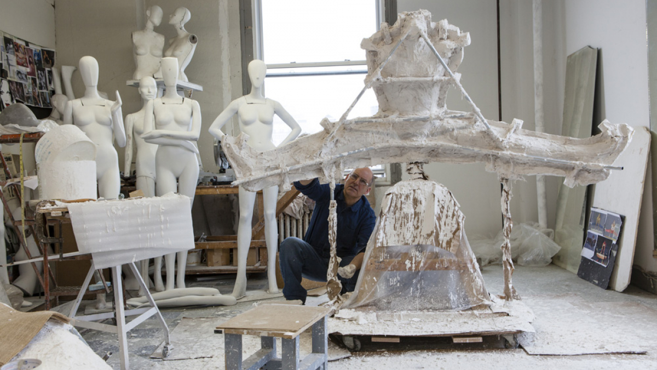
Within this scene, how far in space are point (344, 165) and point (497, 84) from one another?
384 centimetres

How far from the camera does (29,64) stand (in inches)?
251

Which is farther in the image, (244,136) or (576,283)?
(576,283)

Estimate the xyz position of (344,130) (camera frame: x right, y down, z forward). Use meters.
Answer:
(0.10, -0.35, 3.51)

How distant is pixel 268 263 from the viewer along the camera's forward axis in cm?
512

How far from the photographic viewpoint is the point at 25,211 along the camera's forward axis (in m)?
4.38

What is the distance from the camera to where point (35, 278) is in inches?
211

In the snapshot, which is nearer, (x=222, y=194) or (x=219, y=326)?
(x=219, y=326)

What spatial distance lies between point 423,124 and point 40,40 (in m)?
5.48

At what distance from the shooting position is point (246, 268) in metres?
5.42

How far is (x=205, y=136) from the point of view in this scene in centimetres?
699

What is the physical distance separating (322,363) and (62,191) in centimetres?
195

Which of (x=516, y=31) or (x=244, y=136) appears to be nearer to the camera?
(x=244, y=136)

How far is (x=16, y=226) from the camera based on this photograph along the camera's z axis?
4.31m

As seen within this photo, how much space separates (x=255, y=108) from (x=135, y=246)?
215 centimetres

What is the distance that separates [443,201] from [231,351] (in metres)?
1.75

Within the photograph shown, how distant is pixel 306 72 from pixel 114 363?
472 centimetres

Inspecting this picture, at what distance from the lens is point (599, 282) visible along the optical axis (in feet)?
15.9

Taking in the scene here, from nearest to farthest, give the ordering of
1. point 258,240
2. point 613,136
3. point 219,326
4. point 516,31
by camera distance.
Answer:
point 219,326, point 613,136, point 258,240, point 516,31

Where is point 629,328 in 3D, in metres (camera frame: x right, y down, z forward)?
(1.99, 0.94, 3.58)

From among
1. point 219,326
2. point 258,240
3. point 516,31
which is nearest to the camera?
point 219,326

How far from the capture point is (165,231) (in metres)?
3.29

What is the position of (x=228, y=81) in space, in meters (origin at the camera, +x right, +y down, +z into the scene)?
(-1.29, -1.33, 6.98)
